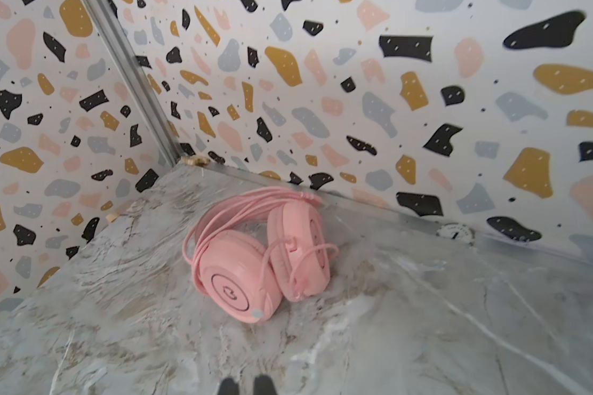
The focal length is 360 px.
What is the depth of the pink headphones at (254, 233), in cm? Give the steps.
Actual size ≈ 13.0 cm
Edges: (241, 194), (278, 305)
Size in the image = √((278 − 241)² + (305 − 194)²) = 117 px
Distance = focal length × actual size / size in the image = 360 × 13.0 / 117 = 40.0 cm
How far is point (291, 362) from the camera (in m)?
0.368
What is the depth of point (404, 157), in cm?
43.9
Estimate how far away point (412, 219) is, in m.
0.472
